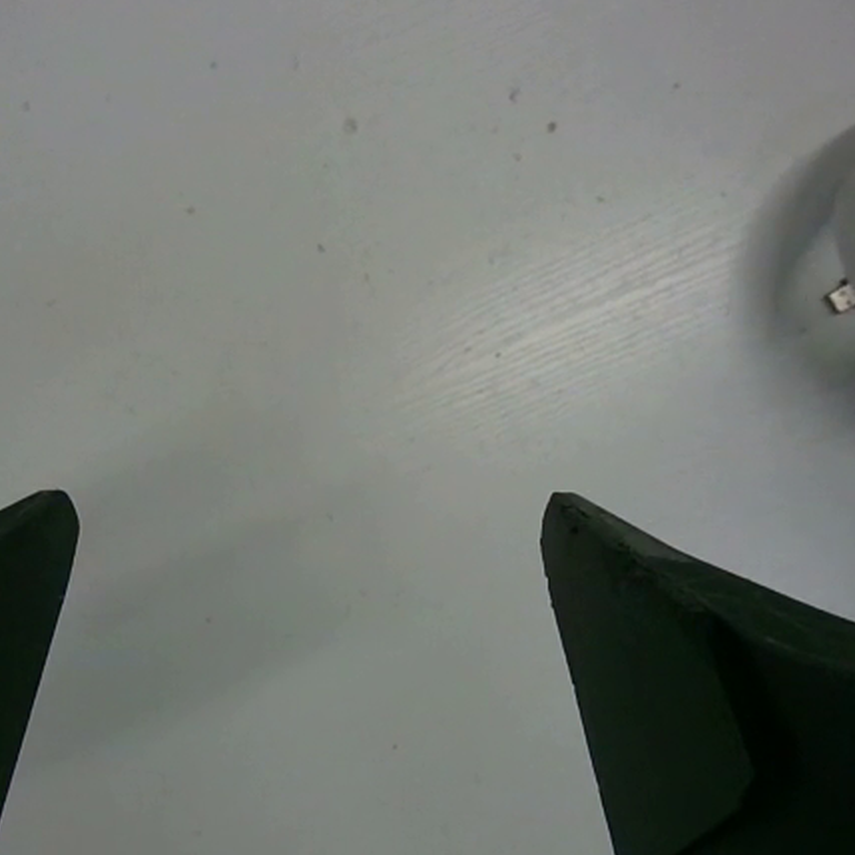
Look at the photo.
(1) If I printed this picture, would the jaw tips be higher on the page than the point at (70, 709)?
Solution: yes
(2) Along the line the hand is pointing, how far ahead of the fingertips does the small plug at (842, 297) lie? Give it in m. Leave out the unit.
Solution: 0.226
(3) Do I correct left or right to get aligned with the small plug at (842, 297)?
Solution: right
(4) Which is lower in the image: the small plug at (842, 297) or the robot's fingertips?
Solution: the robot's fingertips
